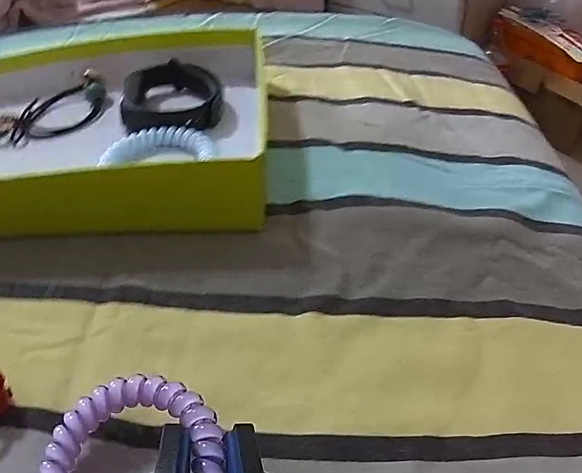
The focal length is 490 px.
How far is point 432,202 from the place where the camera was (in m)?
0.21

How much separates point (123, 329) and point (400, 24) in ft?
1.13

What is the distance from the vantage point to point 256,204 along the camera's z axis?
0.598 ft

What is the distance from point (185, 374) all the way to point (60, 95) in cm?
21.4

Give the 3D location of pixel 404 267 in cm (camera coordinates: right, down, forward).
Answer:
(4.3, 1.1, 18.0)

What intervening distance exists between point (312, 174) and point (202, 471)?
144 mm

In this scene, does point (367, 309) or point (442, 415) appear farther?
point (367, 309)

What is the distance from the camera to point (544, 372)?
148 millimetres

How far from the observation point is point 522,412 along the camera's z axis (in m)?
0.14

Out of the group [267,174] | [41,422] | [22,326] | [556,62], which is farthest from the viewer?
[556,62]

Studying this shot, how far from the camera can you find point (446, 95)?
295 mm

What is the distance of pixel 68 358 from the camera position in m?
0.14

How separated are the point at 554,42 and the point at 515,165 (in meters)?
1.20

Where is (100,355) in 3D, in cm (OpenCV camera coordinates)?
(-6.1, 3.8, 14.6)

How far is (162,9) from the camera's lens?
0.92 metres

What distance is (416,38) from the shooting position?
0.37 metres

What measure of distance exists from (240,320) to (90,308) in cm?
5.3

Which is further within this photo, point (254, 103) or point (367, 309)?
point (254, 103)

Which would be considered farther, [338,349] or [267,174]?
[267,174]

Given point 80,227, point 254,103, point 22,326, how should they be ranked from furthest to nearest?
point 254,103 → point 80,227 → point 22,326

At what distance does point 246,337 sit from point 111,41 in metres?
0.22

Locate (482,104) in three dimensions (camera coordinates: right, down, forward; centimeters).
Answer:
(12.4, -8.6, 29.1)

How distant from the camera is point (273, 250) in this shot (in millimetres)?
184
